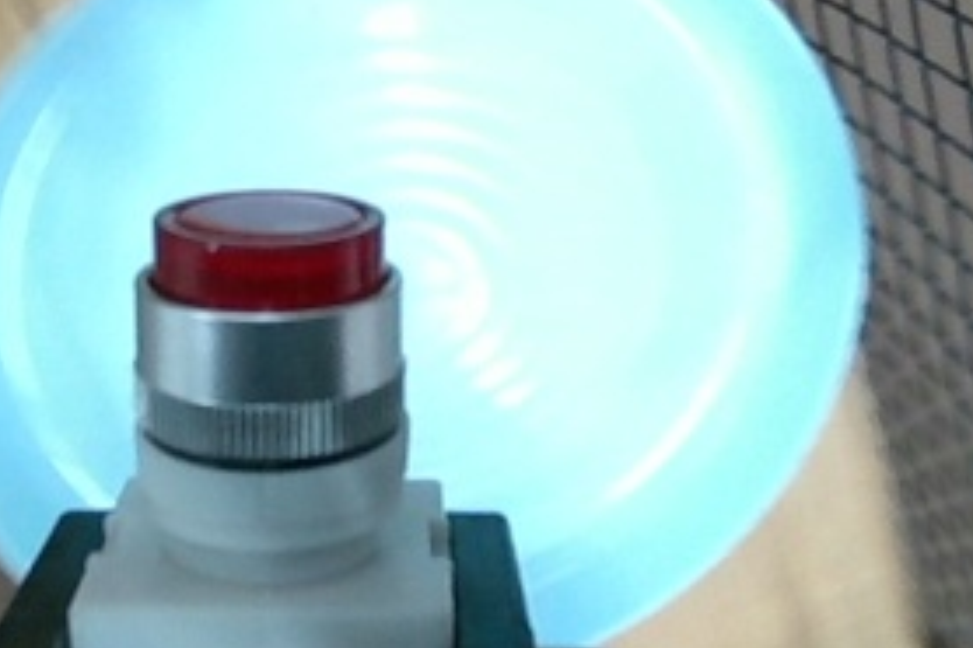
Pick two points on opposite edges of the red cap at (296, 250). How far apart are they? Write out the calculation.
Actual size ≈ 2.2 cm
Endpoints: (155, 250), (379, 250)
Size in pixels = 379 - 155 = 224 px
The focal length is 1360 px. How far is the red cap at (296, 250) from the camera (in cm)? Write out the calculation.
Depth = focal length × actual size / size in pixels = 1360 × 2.2 / 224 = 13.4 cm
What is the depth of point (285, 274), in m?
0.128
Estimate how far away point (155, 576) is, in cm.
13.3
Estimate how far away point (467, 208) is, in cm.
27.2
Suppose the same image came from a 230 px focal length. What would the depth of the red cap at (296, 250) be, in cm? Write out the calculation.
Depth = focal length × actual size / size in pixels = 230 × 2.2 / 224 = 2.3 cm
